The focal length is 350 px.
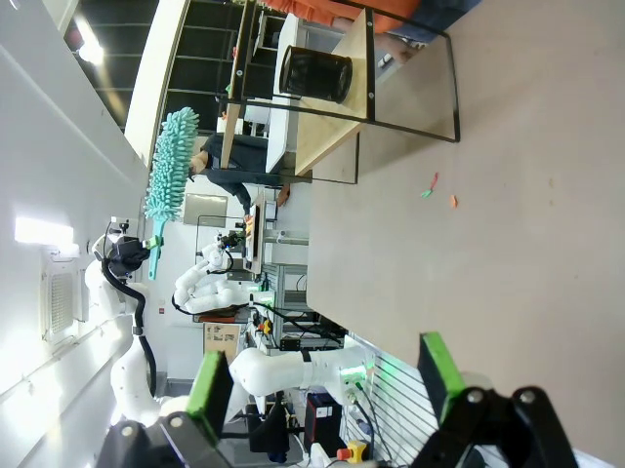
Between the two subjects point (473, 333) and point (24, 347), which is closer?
point (473, 333)

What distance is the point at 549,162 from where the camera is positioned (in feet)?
1.085

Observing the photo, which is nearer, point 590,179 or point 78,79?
point 590,179

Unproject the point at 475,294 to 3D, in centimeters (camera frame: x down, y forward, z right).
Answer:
(7.5, 44.9, 22.5)

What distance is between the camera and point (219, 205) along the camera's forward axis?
542.9cm

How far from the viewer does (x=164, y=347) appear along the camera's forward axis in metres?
5.222

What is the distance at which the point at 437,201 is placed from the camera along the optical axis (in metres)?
0.551

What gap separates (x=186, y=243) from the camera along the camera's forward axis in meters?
5.304

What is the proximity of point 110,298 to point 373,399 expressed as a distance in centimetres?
80.8

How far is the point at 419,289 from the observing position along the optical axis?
585 millimetres

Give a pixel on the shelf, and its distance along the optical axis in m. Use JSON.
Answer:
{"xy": [359, 80], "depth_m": 0.468}

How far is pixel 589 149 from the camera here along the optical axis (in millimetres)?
274

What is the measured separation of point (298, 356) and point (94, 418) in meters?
3.487

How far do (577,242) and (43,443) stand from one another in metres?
3.265

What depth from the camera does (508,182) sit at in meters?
0.397

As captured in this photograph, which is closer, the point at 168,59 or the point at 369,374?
the point at 369,374

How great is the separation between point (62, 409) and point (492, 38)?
3531mm

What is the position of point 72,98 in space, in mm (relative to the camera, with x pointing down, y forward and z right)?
(-1225, 2350, -2072)
